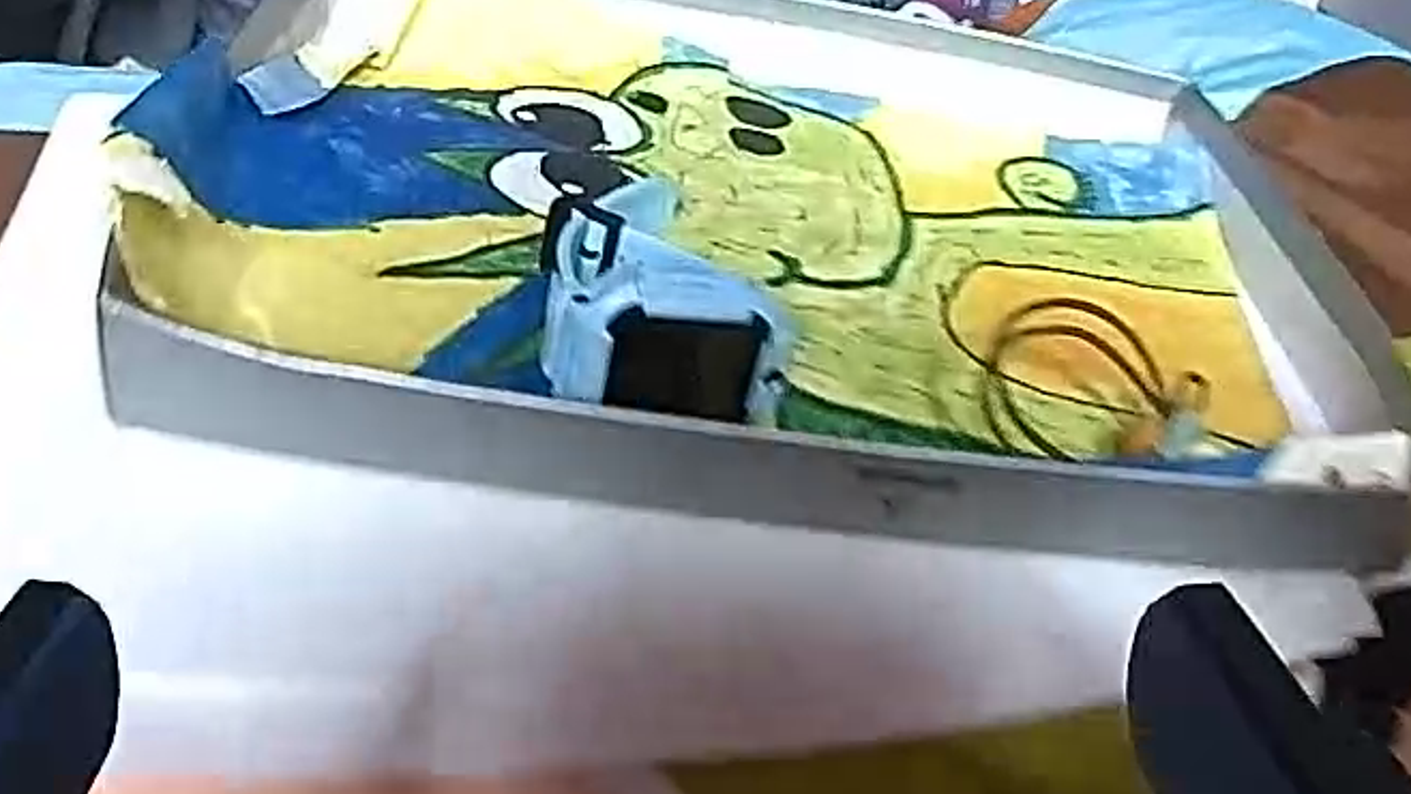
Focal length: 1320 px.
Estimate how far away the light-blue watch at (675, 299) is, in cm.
30.8
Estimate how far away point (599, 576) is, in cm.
28.0
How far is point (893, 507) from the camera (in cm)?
28.8
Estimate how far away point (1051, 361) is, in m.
0.37
